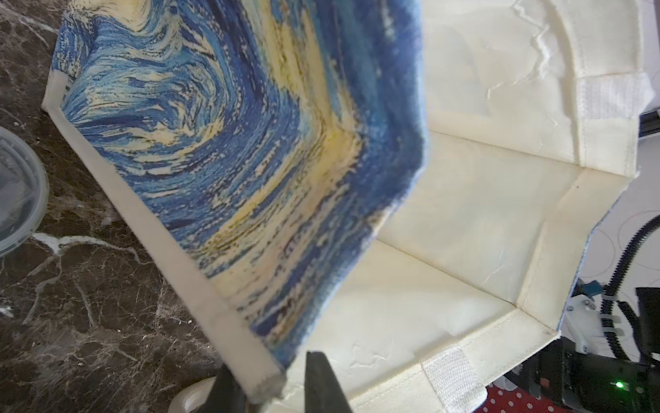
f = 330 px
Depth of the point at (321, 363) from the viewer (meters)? 0.090 m
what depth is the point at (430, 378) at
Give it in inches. 8.0 in
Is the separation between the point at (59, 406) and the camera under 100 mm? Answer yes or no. no
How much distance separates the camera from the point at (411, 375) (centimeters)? 19.7 cm
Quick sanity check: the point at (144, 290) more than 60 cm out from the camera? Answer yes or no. no
